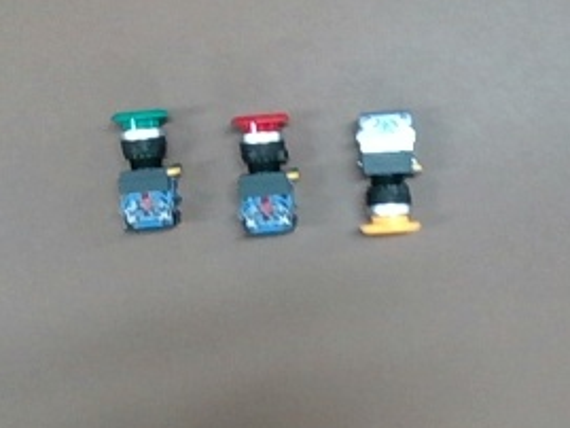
Q: At what distance from the camera does the spot at pixel (193, 227) appear? Tell me briefly.
A: Depth: 56.3 cm.
Q: At what distance from the camera does the spot at pixel (189, 407) appear? Tell me briefly.
A: Depth: 57.0 cm.
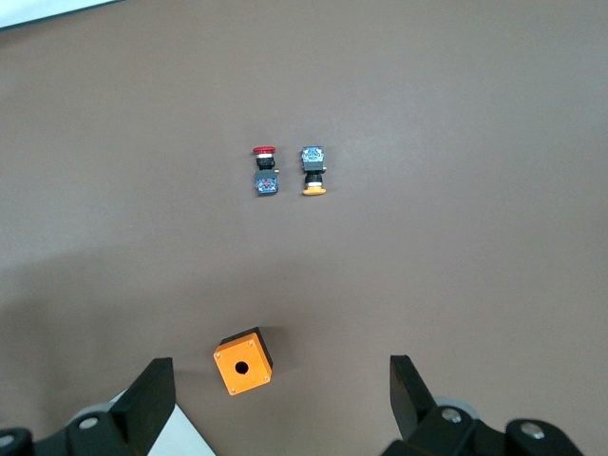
Q: At what distance from the camera does the spot at pixel (387, 249) appear? Tell me briefly.
A: Depth: 64.8 cm.
Q: At what distance from the camera does the spot at pixel (109, 315) appear? Tell me briefly.
A: Depth: 65.8 cm.
